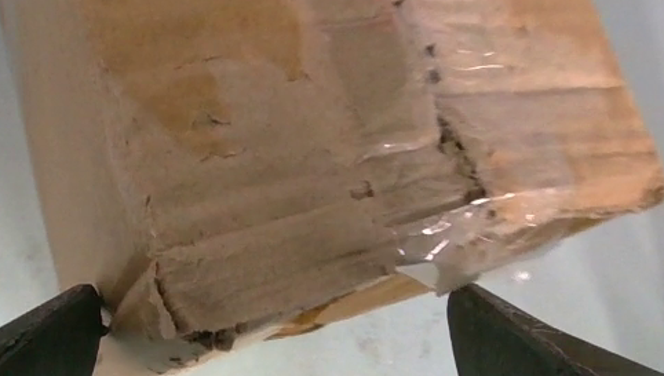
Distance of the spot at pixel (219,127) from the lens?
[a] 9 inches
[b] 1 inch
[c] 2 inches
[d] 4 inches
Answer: d
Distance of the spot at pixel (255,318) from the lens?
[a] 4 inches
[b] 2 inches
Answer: a
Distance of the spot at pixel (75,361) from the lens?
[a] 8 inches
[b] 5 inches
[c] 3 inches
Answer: b
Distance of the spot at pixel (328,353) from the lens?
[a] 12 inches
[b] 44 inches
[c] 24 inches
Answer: a
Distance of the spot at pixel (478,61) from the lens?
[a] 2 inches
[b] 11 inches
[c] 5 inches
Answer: c
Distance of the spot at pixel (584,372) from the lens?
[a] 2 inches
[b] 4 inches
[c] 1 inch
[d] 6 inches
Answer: b
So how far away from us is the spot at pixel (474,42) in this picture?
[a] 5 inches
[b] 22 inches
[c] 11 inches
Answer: a
